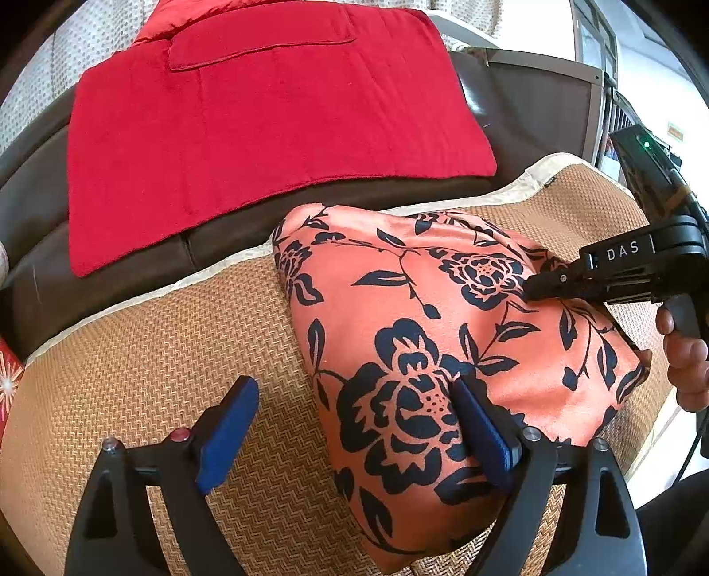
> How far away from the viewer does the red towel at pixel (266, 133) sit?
369 mm
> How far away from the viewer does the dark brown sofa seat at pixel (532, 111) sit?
512 mm
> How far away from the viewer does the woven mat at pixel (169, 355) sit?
222 mm
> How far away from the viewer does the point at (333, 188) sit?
423 mm
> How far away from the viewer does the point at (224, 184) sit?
365 mm
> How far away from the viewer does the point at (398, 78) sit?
416 mm
